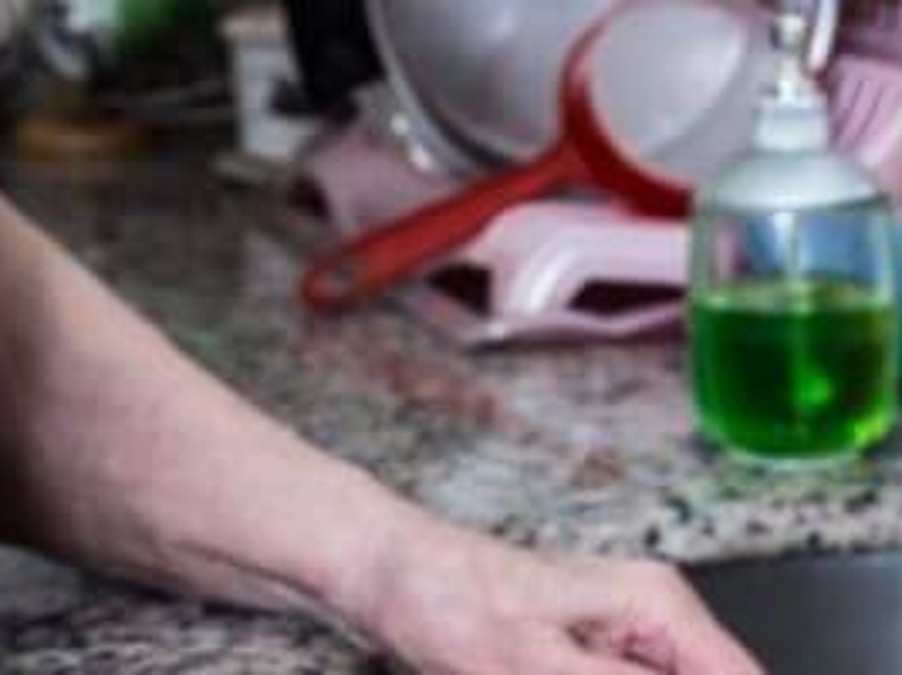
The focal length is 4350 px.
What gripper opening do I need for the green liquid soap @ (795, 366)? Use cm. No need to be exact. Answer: About 8 cm
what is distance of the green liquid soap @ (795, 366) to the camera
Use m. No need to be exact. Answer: About 1.73 m
